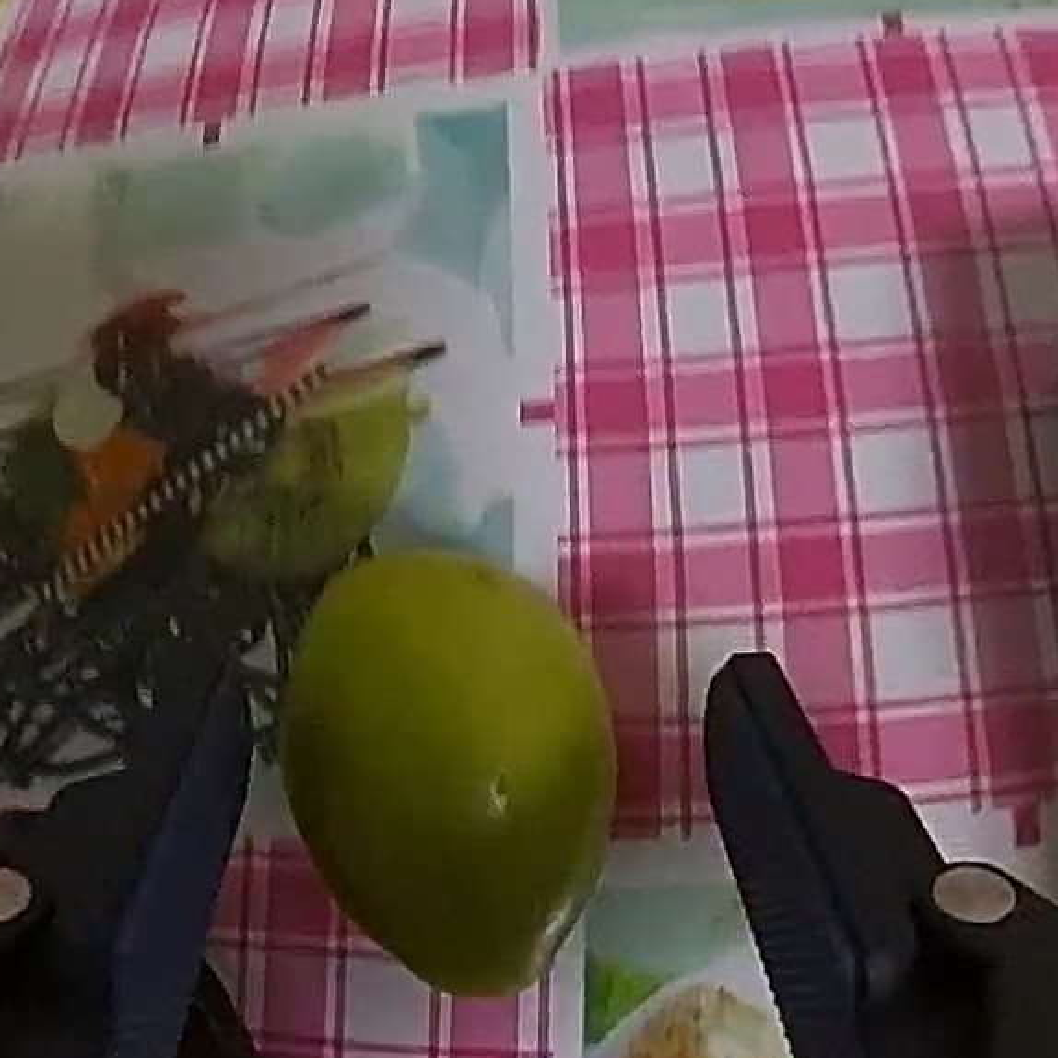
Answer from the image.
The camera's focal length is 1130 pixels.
Input: How wide is the green fruit at [450, 775], so I know how far to open the claw? (Unit: cm) Answer in JSON.
Output: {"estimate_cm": 3.8}
Input: I'd like the distance from the camera to the green fruit at [450, 775]. (Unit: cm) Answer in JSON.
Output: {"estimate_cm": 11.4}
